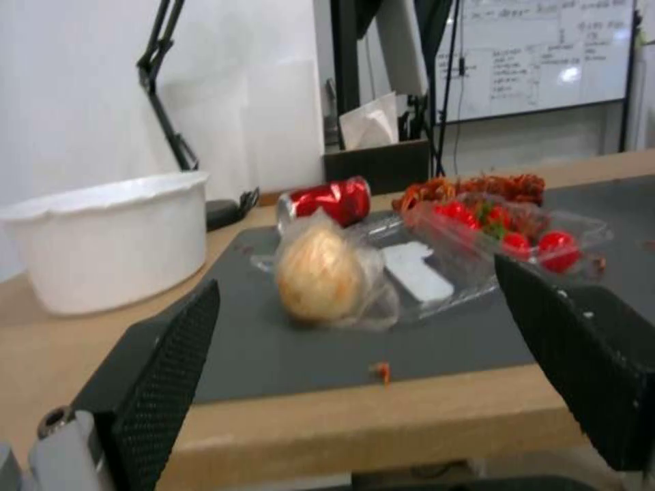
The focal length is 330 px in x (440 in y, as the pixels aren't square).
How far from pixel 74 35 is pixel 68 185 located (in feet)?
0.61

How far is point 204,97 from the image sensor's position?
1.972 feet

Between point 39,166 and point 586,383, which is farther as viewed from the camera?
point 39,166

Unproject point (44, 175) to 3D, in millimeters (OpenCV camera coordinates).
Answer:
(-474, -93, 558)

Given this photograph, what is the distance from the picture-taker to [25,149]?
54.5 cm

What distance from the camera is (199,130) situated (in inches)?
23.95

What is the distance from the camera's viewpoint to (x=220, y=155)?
0.62 m

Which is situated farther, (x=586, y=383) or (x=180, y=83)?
(x=180, y=83)

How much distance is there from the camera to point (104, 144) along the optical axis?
22.61 inches

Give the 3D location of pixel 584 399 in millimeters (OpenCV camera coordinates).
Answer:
(63, 27, 79)

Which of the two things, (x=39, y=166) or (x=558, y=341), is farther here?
(x=39, y=166)

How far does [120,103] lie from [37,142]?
13.8 cm

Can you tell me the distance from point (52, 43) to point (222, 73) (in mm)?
263

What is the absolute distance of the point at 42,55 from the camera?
1.745ft

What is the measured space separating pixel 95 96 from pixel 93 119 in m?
0.03

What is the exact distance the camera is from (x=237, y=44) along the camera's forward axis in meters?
0.60

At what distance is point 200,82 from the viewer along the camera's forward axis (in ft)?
1.96
